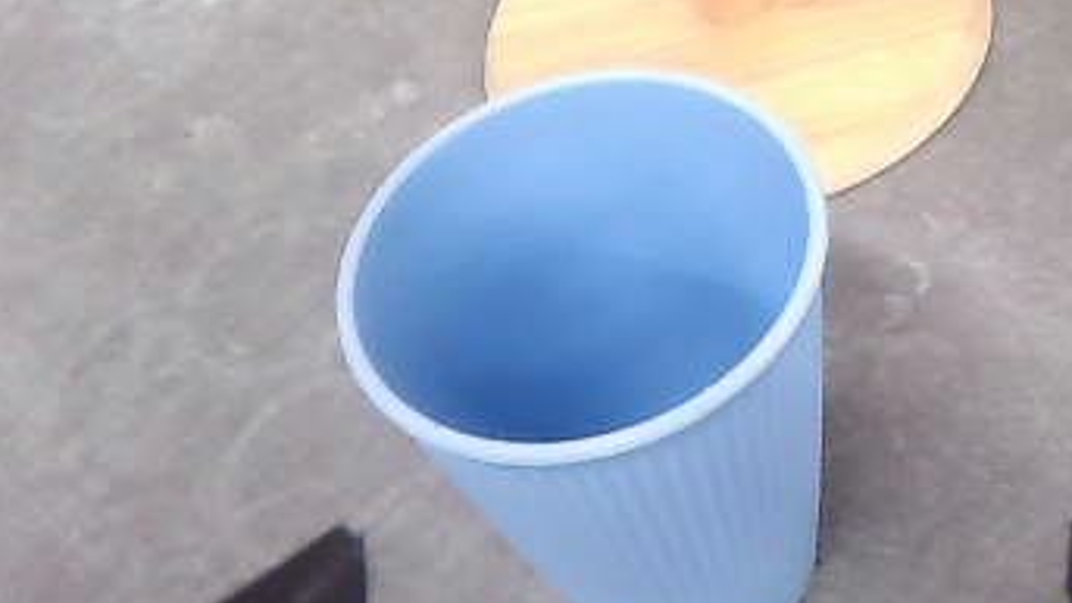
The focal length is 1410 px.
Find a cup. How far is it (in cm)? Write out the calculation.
Location: (582, 276)
Opposite edges: (573, 602), (588, 77)
Size in the image = √((588 - 573)² + (602 - 77)²) = 525 px
Actual size ≈ 9.9 cm
Distance = focal length × actual size / size in the image = 1410 × 9.9 / 525 = 26.6 cm
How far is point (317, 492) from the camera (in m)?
0.343
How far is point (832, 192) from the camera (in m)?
0.373
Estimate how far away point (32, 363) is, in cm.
38.5
